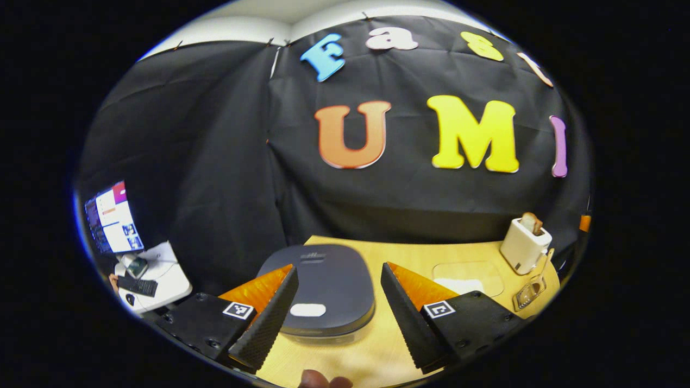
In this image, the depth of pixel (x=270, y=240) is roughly 0.837 m.
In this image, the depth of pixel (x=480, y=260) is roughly 0.406 m.
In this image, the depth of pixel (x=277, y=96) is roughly 0.730 m.
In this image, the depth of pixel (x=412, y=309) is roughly 0.072 m.
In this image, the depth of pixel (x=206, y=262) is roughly 0.619 m.
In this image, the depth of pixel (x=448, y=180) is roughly 0.491 m.
